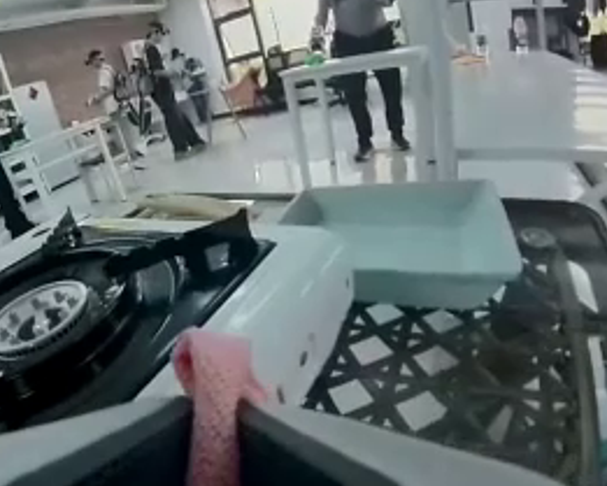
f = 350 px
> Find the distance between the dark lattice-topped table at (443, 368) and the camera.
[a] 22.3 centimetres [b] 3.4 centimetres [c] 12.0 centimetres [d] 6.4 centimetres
a
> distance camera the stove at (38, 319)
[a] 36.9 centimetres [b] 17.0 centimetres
b
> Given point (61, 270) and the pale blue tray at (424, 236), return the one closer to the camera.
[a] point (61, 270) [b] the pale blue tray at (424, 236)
a
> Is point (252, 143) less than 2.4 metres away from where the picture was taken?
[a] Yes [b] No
b
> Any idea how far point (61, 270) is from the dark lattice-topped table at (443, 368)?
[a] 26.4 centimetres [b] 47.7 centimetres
a
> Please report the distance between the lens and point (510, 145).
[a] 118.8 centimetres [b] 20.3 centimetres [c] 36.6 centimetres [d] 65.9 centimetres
d
